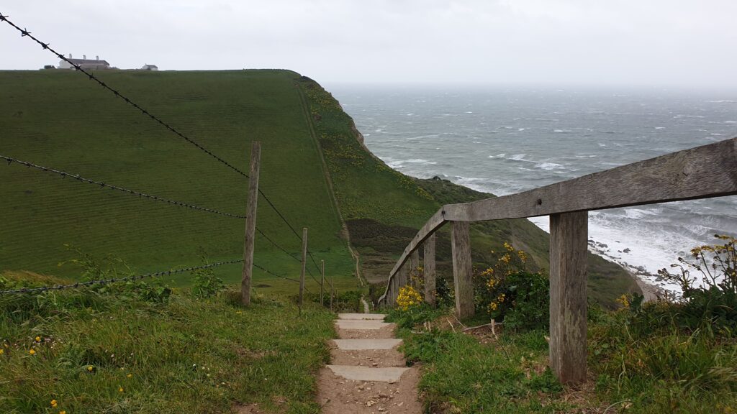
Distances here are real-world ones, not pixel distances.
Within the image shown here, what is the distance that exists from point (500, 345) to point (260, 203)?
141ft

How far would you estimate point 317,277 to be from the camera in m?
33.8

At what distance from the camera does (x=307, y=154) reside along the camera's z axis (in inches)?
2244

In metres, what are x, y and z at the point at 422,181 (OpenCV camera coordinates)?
(6.00, -2.86, 58.53)

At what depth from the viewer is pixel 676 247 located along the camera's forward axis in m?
43.2

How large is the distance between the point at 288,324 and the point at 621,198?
527 cm

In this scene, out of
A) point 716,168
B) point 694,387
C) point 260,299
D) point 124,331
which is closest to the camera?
point 716,168

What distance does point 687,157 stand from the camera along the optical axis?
7.38 ft

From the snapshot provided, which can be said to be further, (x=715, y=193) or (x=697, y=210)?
(x=697, y=210)

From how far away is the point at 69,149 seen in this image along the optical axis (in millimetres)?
47750

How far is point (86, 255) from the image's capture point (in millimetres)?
6234

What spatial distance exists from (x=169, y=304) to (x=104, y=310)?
2.30ft

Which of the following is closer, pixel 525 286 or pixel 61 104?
pixel 525 286

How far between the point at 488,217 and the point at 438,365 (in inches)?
54.5

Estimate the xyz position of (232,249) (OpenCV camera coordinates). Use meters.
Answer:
(-10.07, 3.18, 38.81)

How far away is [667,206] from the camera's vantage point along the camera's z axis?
59.2 meters

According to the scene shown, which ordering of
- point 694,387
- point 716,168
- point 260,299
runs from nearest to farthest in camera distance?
point 716,168, point 694,387, point 260,299

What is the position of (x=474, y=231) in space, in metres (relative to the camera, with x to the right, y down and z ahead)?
(8.70, 2.04, 42.88)

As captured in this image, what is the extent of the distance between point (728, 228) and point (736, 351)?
54.7 meters

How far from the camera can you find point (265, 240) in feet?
134

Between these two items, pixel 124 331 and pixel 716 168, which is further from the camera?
pixel 124 331

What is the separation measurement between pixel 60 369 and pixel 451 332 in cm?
349

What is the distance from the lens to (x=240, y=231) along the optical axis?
4138 cm
